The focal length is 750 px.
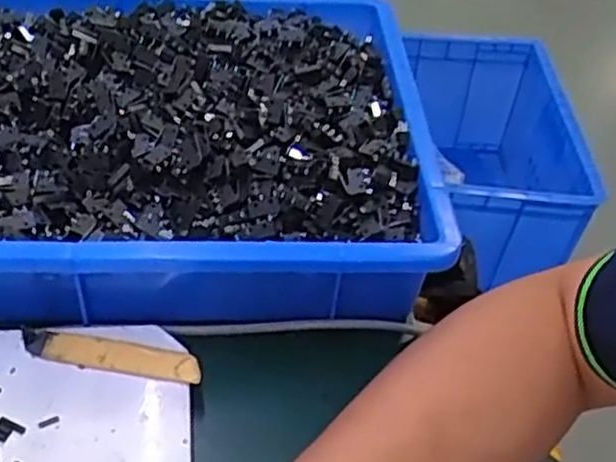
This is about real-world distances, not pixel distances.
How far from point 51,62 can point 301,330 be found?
0.836ft

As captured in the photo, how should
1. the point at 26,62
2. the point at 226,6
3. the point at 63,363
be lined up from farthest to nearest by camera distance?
1. the point at 226,6
2. the point at 26,62
3. the point at 63,363

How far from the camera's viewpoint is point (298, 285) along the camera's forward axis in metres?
0.425

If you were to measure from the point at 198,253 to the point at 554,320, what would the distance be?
0.188 metres

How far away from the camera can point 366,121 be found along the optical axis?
1.651 feet

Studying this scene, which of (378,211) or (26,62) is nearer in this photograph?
(378,211)

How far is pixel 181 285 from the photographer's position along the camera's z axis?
0.419m

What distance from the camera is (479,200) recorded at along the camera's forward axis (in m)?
0.970

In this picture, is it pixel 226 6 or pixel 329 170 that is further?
pixel 226 6

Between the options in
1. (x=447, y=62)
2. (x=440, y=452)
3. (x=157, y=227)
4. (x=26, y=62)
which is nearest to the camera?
(x=440, y=452)

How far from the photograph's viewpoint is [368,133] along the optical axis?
495 millimetres

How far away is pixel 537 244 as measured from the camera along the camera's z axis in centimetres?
101.8

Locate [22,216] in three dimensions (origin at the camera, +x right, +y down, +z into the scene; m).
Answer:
(-0.166, -0.008, 0.428)

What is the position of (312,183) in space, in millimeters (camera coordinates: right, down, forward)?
(3, -29, 458)

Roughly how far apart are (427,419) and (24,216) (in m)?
0.252

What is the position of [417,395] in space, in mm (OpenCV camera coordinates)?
(52, 79, 361)

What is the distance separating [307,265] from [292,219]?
0.045 meters

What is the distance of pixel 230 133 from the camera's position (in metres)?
0.486

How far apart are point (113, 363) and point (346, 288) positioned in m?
0.138

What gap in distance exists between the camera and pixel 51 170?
0.464 metres

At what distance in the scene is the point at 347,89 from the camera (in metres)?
0.529

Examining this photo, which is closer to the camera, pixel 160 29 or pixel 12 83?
pixel 12 83

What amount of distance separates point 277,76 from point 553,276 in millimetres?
241
